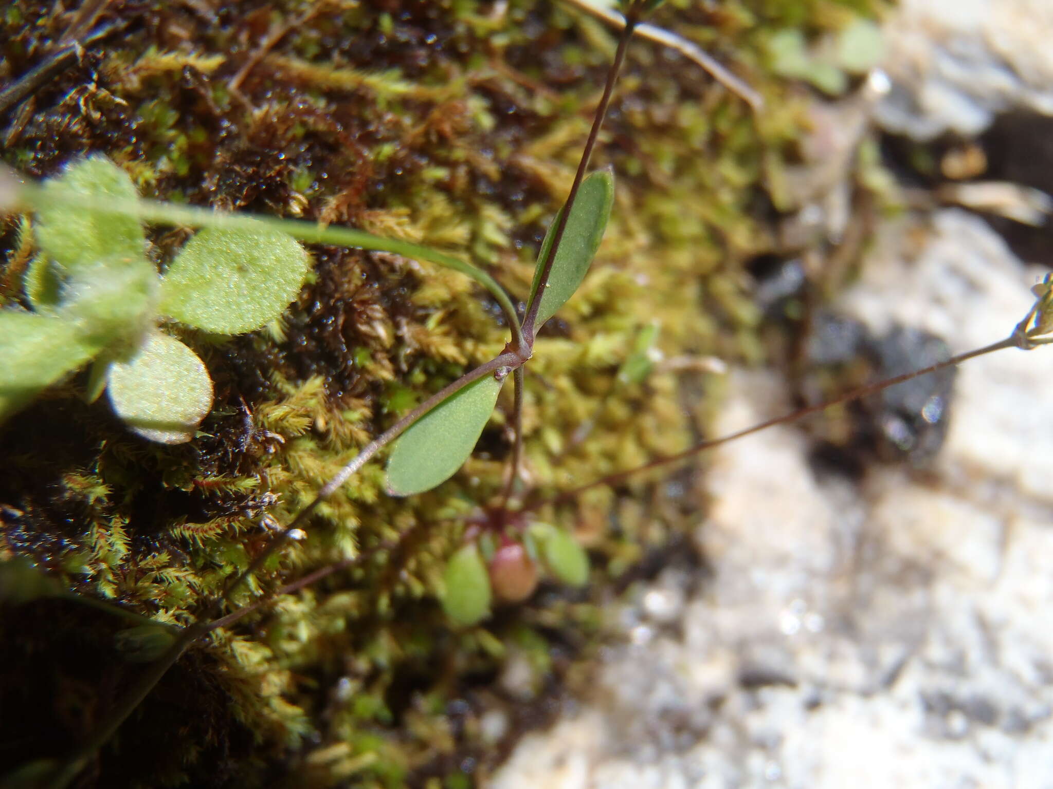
Measure the straight-line distance from the slender stem seen at [277, 224] to the small green leaflet seen at [573, 245]. In mm, please. Roughly is fine. Leave out the unit.
Answer:
17
At what distance from the camera does the pair of opposite leaf seen at [478, 398] appear in mm? Roughly is fine. Leave out the unit.
Answer:
49
From this vantage point, how far off is the slender stem seen at [277, 224] in mm? Roughly is fine. Leave out the unit.
Answer:
39
Along its longest axis, how long is the pair of opposite leaf seen at [478, 398] in mm? Roughly is fine. Leave out the unit.
Answer:
22
The small green leaflet seen at [573, 245] — how long is it in mm? Roughly is fine. Leave out the unit.
Answer:
10
